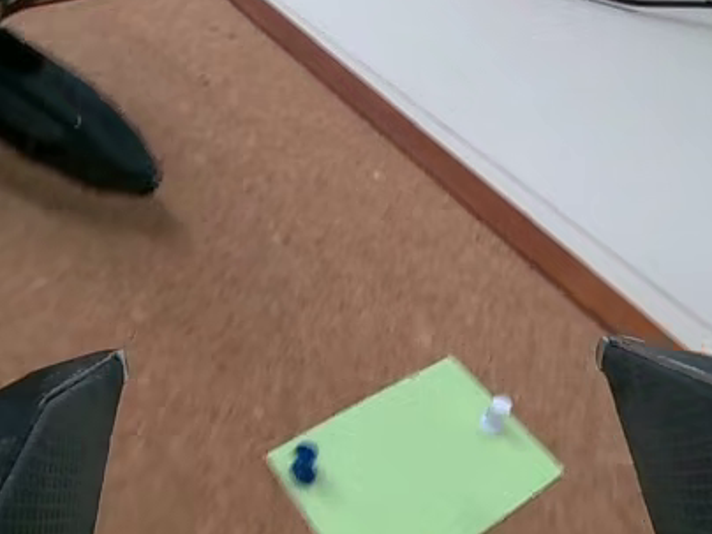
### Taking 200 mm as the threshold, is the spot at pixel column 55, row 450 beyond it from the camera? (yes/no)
No.

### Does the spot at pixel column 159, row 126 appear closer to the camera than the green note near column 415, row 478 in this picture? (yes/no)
No.

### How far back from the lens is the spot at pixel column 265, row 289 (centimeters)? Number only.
23.9

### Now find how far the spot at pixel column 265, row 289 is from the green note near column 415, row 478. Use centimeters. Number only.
8.2

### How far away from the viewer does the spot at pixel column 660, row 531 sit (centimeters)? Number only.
9.0

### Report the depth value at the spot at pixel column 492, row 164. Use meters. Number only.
0.344

